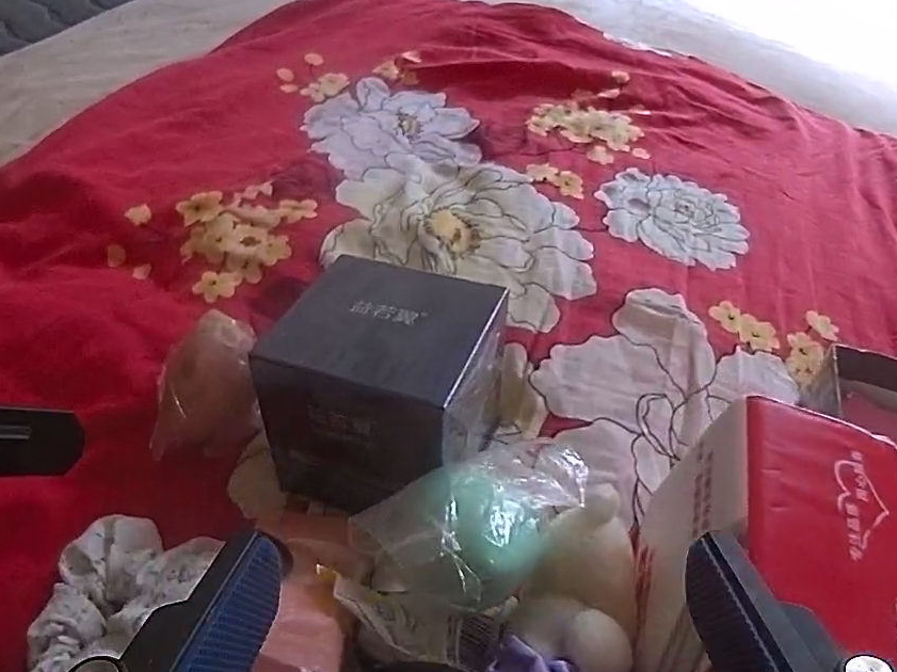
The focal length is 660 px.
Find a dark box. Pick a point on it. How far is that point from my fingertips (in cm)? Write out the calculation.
Where the fingertips would meet: pixel (494, 546), depth ≈ 12.9 cm
Dark box: pixel (373, 378), depth ≈ 21.3 cm
Ahead = object depth - fingertip depth = 21.3 - 12.9 = 8.4 cm
Right of the fingertips ≈ -3.9 cm
Down from the fingertips ≈ -3.2 cm
Total distance = √(ahead² + right² + down²) = √(8.4² + (-3.9)² + (-3.2)²) = 9.8 cm
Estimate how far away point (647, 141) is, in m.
0.488
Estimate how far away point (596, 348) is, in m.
0.314
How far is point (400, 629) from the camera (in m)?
0.177
